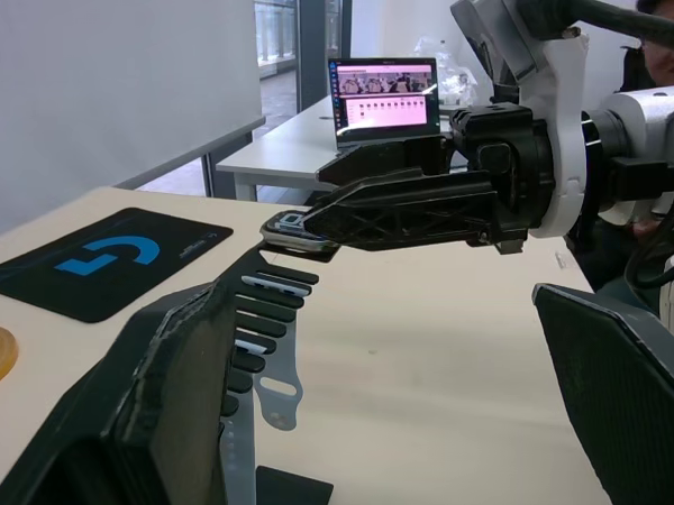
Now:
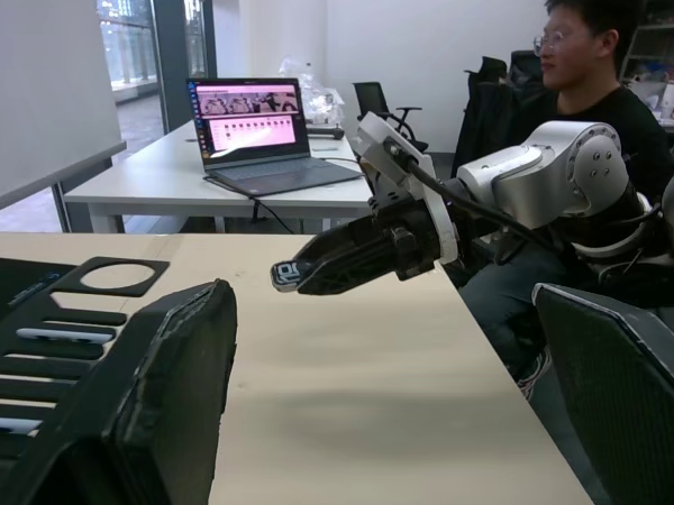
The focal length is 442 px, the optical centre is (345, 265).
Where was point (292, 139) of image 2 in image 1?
[424, 120]
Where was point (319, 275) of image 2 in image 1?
moved
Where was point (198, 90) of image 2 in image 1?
[338, 70]
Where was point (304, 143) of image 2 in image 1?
[435, 124]
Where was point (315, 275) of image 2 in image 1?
moved
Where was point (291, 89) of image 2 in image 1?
[428, 69]
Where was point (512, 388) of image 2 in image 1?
hidden
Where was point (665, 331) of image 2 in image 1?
on the gripper
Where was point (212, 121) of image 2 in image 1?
[349, 100]
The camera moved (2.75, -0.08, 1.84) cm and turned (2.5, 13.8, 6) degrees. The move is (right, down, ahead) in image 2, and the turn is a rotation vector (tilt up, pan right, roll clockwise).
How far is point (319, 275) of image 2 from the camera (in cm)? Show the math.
In image 1: it moved, so can't triangulate
Depth by eye: about 30.8 cm
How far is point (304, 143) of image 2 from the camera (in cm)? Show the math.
In image 1: (435, 124)
Lens distortion: small
With the camera's turn undone = (435, 124) rotated by (-2.5, -13.8, -6) degrees = (313, 144)
Disparity in x = 313 - 304 = 9 px, too small to triangulate
Depth by eye: about 126.4 cm
